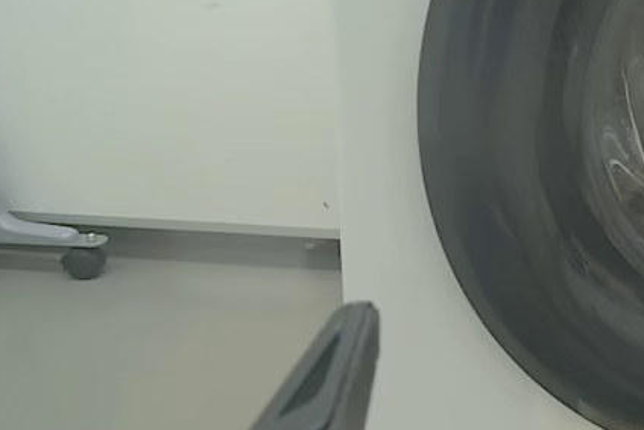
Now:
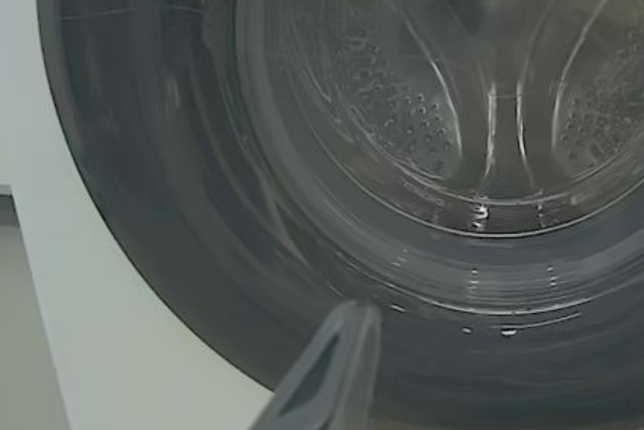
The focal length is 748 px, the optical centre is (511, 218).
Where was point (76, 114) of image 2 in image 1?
[438, 157]
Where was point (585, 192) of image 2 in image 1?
out of view
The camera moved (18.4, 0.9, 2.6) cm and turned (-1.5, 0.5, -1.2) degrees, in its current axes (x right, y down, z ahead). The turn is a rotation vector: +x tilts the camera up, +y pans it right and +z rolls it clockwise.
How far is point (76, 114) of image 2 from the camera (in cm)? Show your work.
Match in image 1: (438, 157)
Lens distortion: small
Without the rotation = (438, 157) rotated by (1.5, -0.5, 1.2) degrees = (433, 136)
Disparity in x = 433 - 76 = 357 px
Pixels from centre = 433 - 511 = -78 px
Depth = (focal length * move right - pixels from centre * move ahead) / disparity = (748 * 18.4 - (-78) * 2.6) / 357 = (13763.2 - (-202.8)) / 357 = 13966 / 357 = 39.1 cm
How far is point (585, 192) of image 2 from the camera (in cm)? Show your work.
Match in image 1: out of view, so can't triangulate
Depth by eye: about 47.9 cm
